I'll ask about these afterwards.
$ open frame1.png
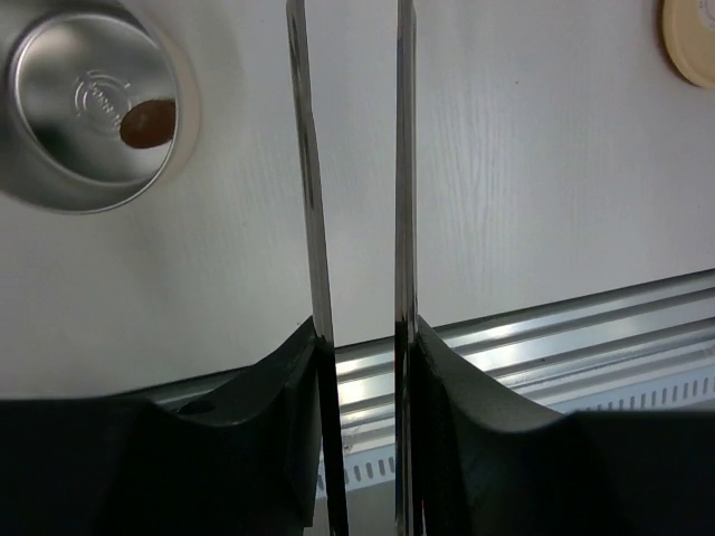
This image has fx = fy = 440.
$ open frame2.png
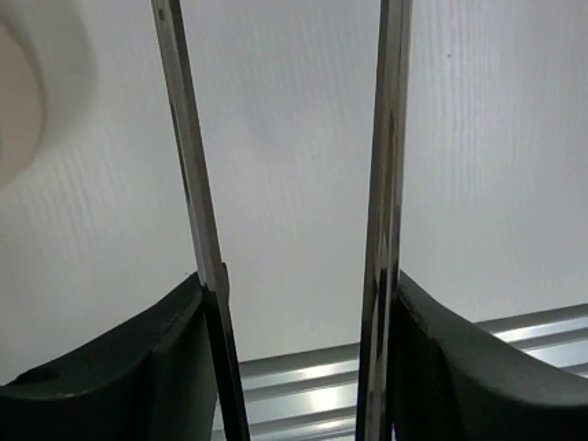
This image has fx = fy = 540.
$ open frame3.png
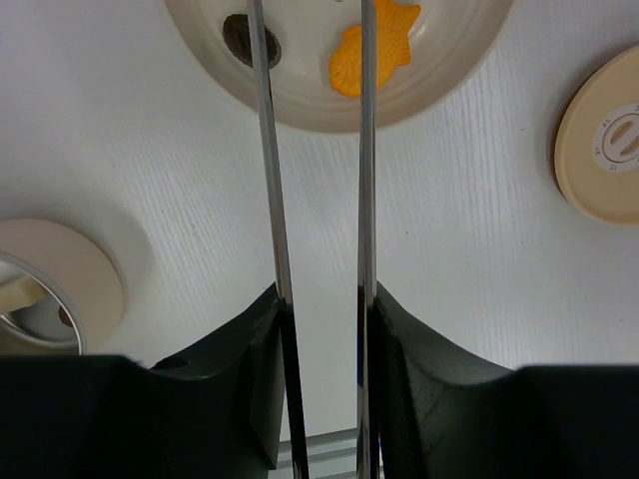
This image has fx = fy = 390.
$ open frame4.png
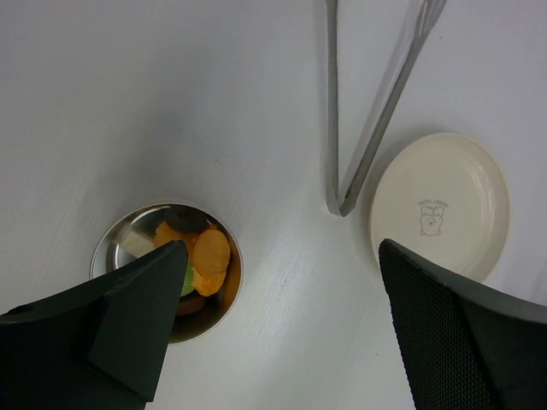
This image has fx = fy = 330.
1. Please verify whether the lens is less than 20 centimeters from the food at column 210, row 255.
No
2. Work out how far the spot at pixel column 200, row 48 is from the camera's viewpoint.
Roughly 31.5 centimeters
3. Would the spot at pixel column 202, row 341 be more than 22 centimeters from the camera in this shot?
Yes
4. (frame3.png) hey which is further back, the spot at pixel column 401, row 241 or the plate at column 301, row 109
The spot at pixel column 401, row 241
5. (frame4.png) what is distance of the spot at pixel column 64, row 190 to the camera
Roughly 29.0 centimeters
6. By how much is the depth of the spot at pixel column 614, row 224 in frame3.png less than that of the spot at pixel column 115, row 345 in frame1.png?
5.5 centimeters
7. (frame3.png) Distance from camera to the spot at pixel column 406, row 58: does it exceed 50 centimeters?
No
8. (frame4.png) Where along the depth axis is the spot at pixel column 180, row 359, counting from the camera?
Roughly 33.0 centimeters
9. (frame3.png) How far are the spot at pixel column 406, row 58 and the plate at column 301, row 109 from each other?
Roughly 6.9 centimeters
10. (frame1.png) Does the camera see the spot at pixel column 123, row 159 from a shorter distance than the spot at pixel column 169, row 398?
Yes
